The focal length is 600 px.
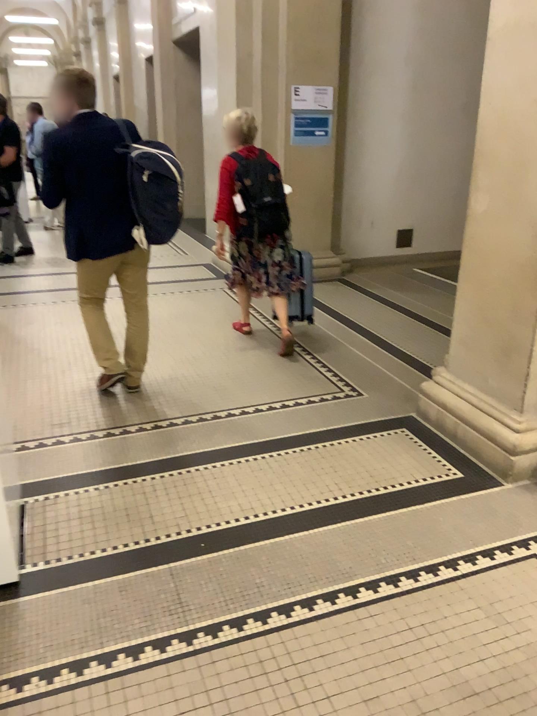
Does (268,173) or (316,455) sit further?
(268,173)

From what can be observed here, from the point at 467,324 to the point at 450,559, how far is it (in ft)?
3.83

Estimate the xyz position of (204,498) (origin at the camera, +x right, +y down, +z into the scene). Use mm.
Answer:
(-277, 600, 2525)

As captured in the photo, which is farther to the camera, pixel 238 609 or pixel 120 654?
pixel 238 609

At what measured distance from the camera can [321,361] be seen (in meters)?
4.00

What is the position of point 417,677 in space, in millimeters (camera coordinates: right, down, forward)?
(418, 912, 1697)

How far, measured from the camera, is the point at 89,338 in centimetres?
339

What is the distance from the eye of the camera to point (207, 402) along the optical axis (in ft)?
11.1

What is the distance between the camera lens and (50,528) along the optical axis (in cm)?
230

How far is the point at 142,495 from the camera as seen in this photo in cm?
254

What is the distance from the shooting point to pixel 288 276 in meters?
4.08

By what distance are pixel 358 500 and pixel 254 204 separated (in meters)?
2.10

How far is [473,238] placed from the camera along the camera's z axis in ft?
9.12

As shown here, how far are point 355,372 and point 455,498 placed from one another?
1.39 m

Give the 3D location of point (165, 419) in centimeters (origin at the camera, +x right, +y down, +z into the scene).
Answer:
(-56, 34, 319)

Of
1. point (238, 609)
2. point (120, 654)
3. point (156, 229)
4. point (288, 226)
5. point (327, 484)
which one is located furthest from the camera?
point (288, 226)

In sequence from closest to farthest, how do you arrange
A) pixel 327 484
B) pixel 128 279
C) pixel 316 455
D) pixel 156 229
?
pixel 327 484 → pixel 316 455 → pixel 156 229 → pixel 128 279

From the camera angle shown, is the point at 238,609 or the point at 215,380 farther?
the point at 215,380

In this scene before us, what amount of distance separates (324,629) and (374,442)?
126 cm

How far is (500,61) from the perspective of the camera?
8.21ft

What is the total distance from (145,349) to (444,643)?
2.30 m

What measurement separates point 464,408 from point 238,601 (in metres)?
1.51

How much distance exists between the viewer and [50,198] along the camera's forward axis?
3.00 m
